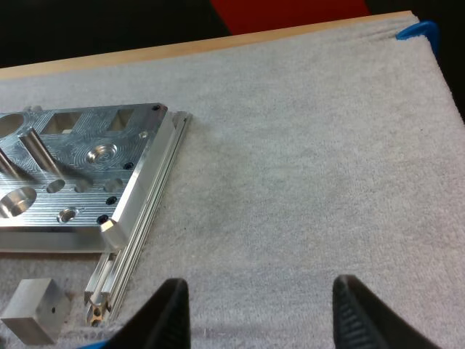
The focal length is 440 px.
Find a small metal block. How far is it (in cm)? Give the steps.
Location: (33, 308)
Opposite edges: (12, 296), (62, 324)
Size in pixels = √((62 - 12)² + (324 - 296)²) = 57 px
Physical size ≈ 4.7 cm
Depth = focal length · physical size / size in pixels = 440 · 4.7 / 57 = 36.3 cm
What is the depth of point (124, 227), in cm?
40.1
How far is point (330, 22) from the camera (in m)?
0.682
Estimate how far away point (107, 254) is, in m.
0.406
